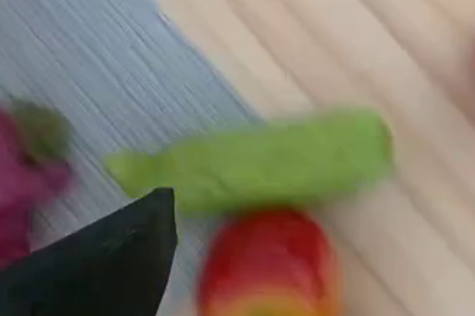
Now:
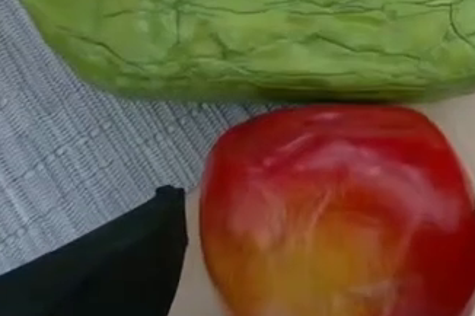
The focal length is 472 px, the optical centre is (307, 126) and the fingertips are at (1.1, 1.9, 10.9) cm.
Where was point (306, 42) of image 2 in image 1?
[267, 176]
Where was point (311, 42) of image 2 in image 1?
[269, 176]
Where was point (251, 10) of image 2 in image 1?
[238, 166]
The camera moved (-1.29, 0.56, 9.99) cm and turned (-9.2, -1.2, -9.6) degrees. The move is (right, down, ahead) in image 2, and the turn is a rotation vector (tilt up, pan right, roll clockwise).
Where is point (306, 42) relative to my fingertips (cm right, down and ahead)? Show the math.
Match in image 1: (267, 176)
Lens distortion: small
With the camera's turn undone = (267, 176) rotated by (9.2, 1.2, 9.6) degrees = (276, 94)
Disparity in y = 94 - 42 = 52 px
Pixels from centre = 94 - 126 = -32 px
Depth = (focal length * move down - pixels from centre * move ahead) / disparity = (472 * 0.56 - (-32) * 9.99) / 52 = (264.32 - (-319.68)) / 52 = 584 / 52 = 11.2 cm
Right of the camera = (x - centre x) * depth / focal length = (306 - 307) * 11.2 / 472 = 0.0 cm
Down from the camera = (y - centre y) * depth / focal length = (42 - 126) * 11.2 / 472 = -2.0 cm
Offset = (right, down, depth) - fingertips = (0.0, -2.0, 11.2) - (1.1, 1.9, 10.9) = (-1.1, -3.9, 0.3) cm
Between the fingers? no
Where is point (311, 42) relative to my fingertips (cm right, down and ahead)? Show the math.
Match in image 1: (269, 176)
Lens distortion: small
With the camera's turn undone = (269, 176) rotated by (9.2, 1.2, 9.6) degrees = (278, 94)
Disparity in y = 94 - 42 = 52 px
Pixels from centre = 94 - 126 = -32 px
Depth = (focal length * move down - pixels from centre * move ahead) / disparity = (472 * 0.56 - (-32) * 9.99) / 52 = (264.32 - (-319.68)) / 52 = 584 / 52 = 11.2 cm
Right of the camera = (x - centre x) * depth / focal length = (311 - 307) * 11.2 / 472 = 0.1 cm
Down from the camera = (y - centre y) * depth / focal length = (42 - 126) * 11.2 / 472 = -2.0 cm
Offset = (right, down, depth) - fingertips = (0.1, -2.0, 11.2) - (1.1, 1.9, 10.9) = (-1.0, -3.9, 0.3) cm
Between the fingers? no
